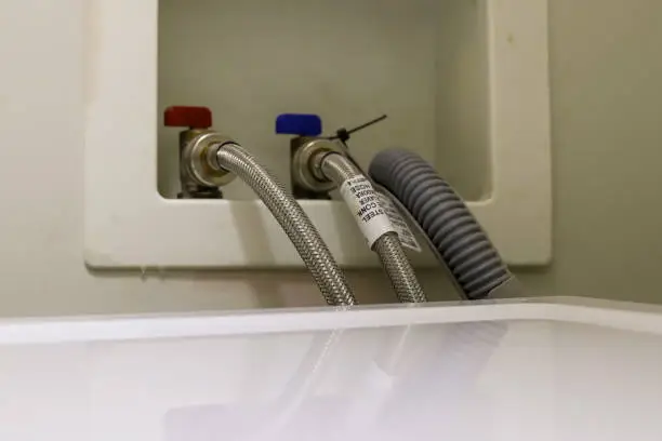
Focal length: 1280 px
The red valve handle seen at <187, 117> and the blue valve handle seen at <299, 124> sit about 7.1 cm from each other.
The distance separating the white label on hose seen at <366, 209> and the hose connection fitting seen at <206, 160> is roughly 10.5 cm.
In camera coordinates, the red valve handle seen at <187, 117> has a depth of 78.3 cm.
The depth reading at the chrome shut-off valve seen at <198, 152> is 77.4 cm.
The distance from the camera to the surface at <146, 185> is 75.8 cm.
